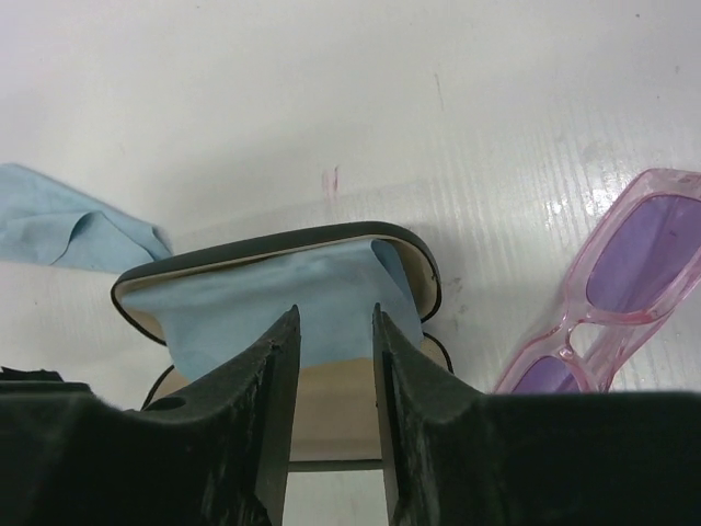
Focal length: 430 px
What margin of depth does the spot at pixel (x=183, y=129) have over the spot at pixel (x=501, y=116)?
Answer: ~5.3cm
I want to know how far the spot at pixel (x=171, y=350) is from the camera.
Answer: ~23.2cm
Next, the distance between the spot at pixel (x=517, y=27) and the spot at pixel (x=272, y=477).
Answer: ~19.9cm
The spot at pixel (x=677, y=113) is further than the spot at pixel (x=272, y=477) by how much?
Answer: ~8.0cm
